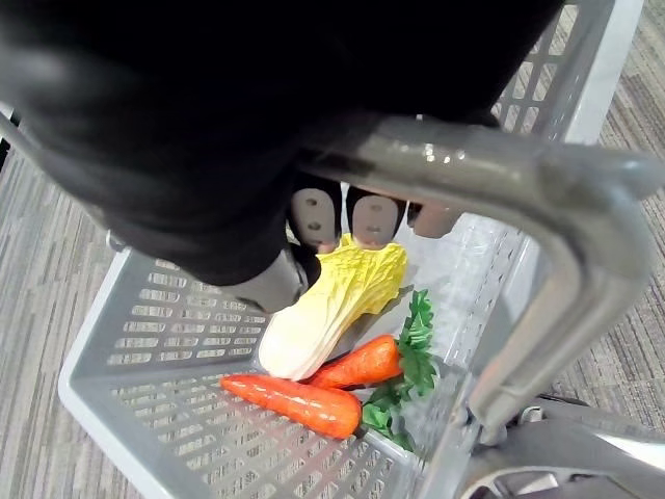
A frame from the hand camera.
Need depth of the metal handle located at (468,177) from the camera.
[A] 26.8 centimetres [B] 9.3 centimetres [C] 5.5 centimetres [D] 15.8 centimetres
[C]
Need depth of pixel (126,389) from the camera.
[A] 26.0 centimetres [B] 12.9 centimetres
[A]
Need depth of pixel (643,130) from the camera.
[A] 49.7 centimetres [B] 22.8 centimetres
[A]
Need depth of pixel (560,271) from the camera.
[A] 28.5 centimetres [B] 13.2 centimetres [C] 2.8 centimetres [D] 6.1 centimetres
[D]
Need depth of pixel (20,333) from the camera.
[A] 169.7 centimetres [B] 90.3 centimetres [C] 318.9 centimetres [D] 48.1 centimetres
[B]
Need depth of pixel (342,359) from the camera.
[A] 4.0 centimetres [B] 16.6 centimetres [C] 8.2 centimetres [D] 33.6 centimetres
[D]
